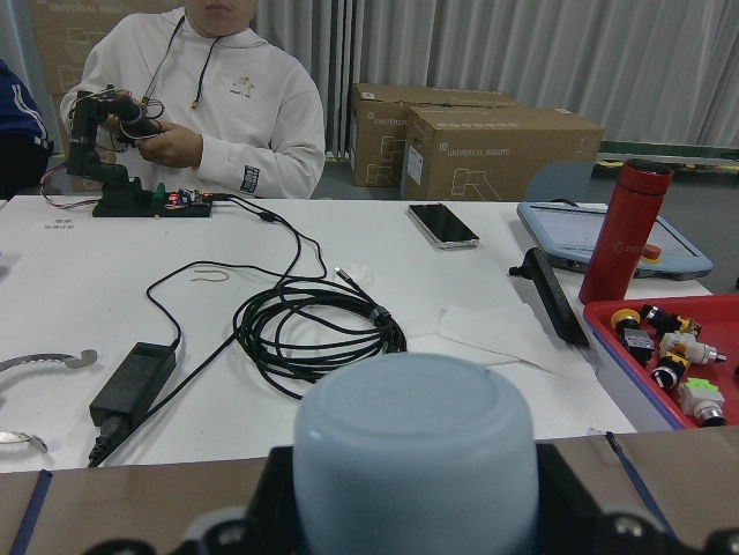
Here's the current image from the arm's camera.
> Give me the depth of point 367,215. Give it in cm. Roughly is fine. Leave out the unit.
103
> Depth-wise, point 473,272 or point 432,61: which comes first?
point 473,272
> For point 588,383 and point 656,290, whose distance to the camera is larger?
point 656,290
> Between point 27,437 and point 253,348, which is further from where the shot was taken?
point 253,348
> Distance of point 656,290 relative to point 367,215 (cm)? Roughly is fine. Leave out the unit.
51
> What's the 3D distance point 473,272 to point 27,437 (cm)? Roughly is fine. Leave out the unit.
64
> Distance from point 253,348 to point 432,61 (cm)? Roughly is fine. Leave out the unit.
282
